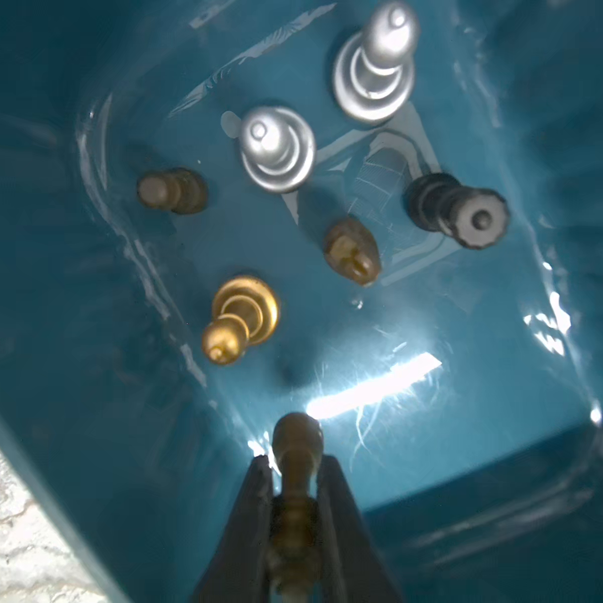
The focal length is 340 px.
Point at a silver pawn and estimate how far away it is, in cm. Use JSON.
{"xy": [357, 84], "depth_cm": 10.1}
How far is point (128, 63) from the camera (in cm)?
11.1
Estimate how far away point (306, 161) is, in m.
0.109
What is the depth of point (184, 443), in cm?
12.2
